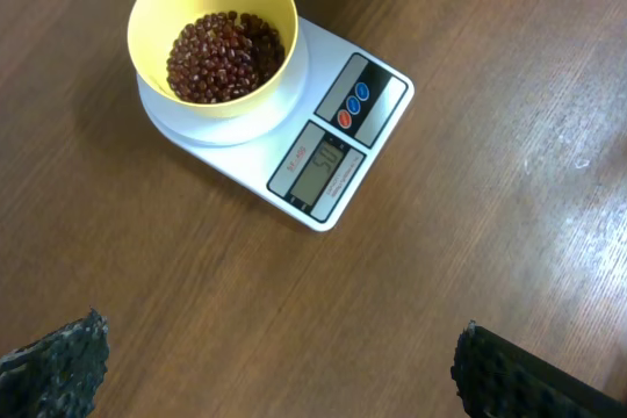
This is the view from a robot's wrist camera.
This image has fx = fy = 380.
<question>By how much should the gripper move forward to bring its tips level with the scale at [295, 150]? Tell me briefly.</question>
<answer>Roughly 8.8 in ahead of the tips.</answer>
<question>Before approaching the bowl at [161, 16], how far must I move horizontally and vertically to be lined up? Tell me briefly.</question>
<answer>3.7 in left and 3.1 in up, then it's aligned.</answer>
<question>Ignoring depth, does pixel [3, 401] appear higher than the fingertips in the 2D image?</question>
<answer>No.</answer>
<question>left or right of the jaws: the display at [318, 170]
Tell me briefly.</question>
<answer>From what I can see, right.</answer>
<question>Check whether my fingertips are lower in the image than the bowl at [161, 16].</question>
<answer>Yes.</answer>
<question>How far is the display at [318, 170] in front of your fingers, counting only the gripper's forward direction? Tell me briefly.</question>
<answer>Around 8.5 in to go.</answer>
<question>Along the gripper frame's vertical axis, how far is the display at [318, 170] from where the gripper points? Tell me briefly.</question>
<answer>Move the gripper 1.3 in down.</answer>
